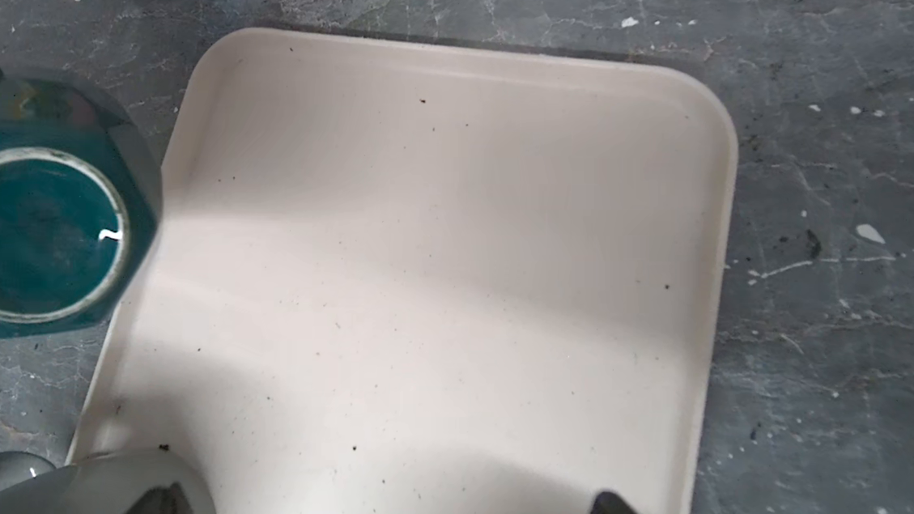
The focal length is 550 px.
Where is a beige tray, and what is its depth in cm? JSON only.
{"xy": [413, 326], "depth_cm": 24.8}
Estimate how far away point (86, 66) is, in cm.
35.7
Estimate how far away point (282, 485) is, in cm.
24.9
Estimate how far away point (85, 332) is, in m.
0.306
